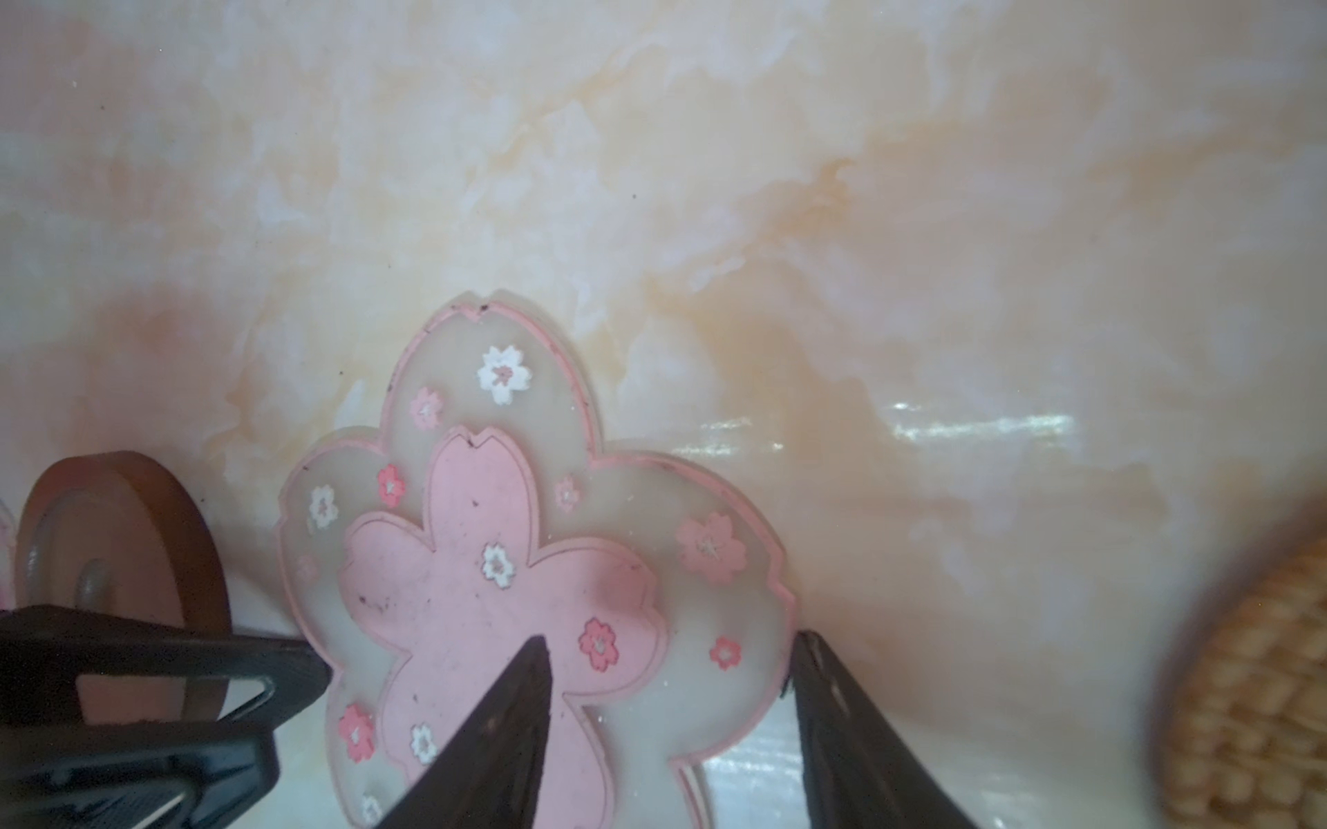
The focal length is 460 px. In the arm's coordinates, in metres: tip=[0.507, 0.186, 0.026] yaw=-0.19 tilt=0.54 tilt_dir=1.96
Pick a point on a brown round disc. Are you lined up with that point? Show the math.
Brown round disc: at (117, 550)
Going straight down, the gripper lands at: (681, 643)
Offset right in the picture ≈ -0.175 m
Offset up in the picture ≈ 0.006 m
Picture right, in the arm's axes = (cos(yaw), sin(yaw)) = (cos(-0.19), sin(-0.19)) = (0.982, -0.189)
Picture up, in the arm's axes = (-sin(yaw), cos(yaw)) = (0.189, 0.982)
Move = offset right * picture right + offset up * picture up = -0.175 * (0.982, -0.189) + 0.006 * (0.189, 0.982) = (-0.171, 0.039) m
Goal = tip + move = (0.507, 0.186) + (-0.171, 0.039) = (0.336, 0.225) m
Length of the move = sqrt((-0.171)^2 + 0.039^2) = 0.175 m
Lined up (within 0.02 m)? 0.175 >= 0.02, so no
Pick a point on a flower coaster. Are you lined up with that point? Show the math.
Flower coaster: at (467, 533)
Going straight down, the gripper lands at: (681, 643)
Offset right in the picture ≈ -0.058 m
Offset up in the picture ≈ 0.017 m
Picture right, in the arm's axes = (cos(yaw), sin(yaw)) = (cos(-0.19), sin(-0.19)) = (0.982, -0.189)
Picture up, in the arm's axes = (-sin(yaw), cos(yaw)) = (0.189, 0.982)
Move = offset right * picture right + offset up * picture up = -0.058 * (0.982, -0.189) + 0.017 * (0.189, 0.982) = (-0.054, 0.028) m
Goal = tip + move = (0.507, 0.186) + (-0.054, 0.028) = (0.453, 0.214) m
Length of the move = sqrt((-0.054)^2 + 0.028^2) = 0.061 m
Lined up (within 0.02 m)? 0.061 >= 0.02, so no
